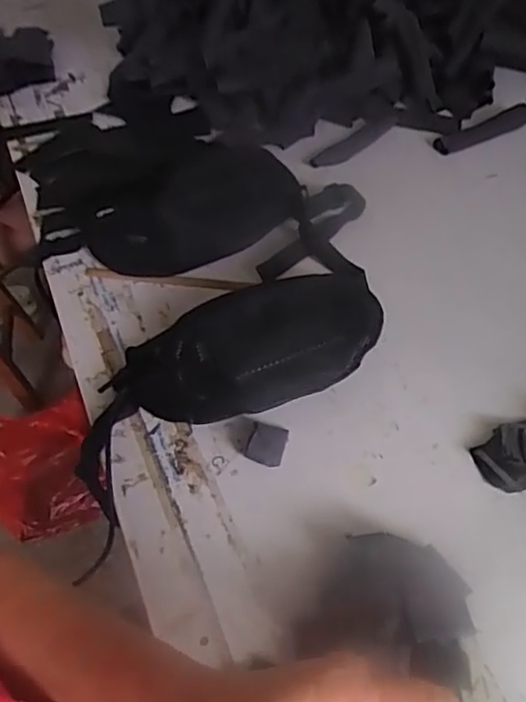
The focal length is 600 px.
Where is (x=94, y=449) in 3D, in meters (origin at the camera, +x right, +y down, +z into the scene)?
(-0.171, 0.101, 0.612)

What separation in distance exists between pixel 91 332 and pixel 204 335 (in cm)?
17.7

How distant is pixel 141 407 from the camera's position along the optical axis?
24.70 inches

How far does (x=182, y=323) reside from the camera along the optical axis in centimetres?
65.3

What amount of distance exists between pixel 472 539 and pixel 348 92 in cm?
74.7

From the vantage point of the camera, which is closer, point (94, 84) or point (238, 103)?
point (238, 103)

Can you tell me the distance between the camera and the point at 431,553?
19.46 inches

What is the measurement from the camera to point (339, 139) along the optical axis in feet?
3.118

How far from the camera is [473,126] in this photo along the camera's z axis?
919mm

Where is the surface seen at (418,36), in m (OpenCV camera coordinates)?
(0.241, -0.482, 0.962)

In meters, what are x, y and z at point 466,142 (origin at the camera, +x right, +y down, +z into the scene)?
(0.303, -0.306, 0.908)

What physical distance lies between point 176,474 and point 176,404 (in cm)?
7.4

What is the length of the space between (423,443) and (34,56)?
1107 millimetres

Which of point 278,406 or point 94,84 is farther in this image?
point 94,84

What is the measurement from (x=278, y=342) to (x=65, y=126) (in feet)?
2.323

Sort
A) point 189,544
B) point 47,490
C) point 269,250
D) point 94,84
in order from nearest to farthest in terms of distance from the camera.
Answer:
point 189,544, point 269,250, point 94,84, point 47,490

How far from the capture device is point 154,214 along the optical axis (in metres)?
0.796

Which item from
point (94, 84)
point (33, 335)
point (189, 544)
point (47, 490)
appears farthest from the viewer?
point (33, 335)

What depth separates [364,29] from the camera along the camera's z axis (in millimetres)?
995

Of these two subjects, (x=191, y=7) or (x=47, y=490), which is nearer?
(x=191, y=7)

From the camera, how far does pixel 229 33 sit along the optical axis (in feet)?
3.614

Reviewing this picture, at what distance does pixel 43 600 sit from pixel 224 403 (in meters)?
0.296

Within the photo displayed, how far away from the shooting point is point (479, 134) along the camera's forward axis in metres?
0.909
